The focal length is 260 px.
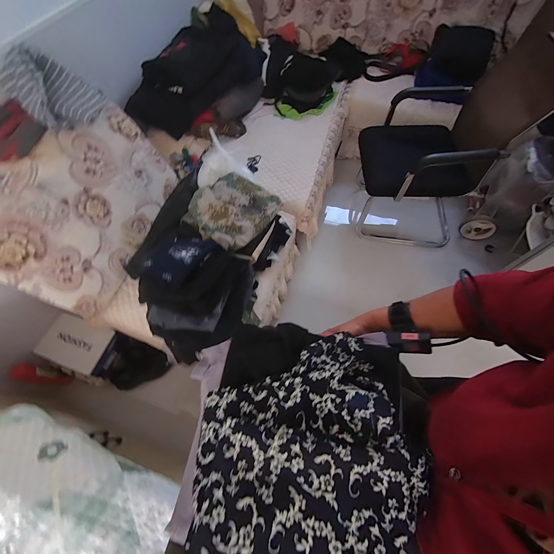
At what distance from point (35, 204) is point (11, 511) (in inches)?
29.47

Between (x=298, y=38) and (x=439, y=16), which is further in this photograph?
(x=298, y=38)

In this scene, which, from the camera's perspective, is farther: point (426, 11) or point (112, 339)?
point (426, 11)

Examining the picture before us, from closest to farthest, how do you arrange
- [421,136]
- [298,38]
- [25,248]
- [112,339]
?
[25,248]
[112,339]
[421,136]
[298,38]

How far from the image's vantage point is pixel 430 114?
4.547 feet

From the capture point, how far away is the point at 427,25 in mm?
1345

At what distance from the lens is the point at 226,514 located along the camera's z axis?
10.31 inches

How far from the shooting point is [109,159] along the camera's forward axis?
900 millimetres

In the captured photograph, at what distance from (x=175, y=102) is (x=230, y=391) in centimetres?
138.7

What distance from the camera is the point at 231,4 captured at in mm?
1435

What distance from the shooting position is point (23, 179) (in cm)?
74.9

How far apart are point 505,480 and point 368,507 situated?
12.8 cm

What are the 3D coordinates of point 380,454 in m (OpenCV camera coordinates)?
(0.107, 0.183, 0.274)

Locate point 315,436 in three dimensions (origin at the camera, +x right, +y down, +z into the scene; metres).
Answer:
(0.042, 0.174, 0.287)

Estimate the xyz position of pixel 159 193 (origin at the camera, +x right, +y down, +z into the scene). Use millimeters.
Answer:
(-506, -358, 1088)

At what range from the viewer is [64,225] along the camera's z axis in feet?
2.64

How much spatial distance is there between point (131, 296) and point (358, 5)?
194.4 centimetres

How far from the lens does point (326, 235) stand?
171.0 centimetres

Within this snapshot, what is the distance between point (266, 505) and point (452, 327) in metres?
0.35

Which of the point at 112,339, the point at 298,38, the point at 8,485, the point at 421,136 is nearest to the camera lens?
the point at 8,485

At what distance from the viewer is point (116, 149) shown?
91.9 cm

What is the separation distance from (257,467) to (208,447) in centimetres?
6.9

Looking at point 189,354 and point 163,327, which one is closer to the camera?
point 163,327
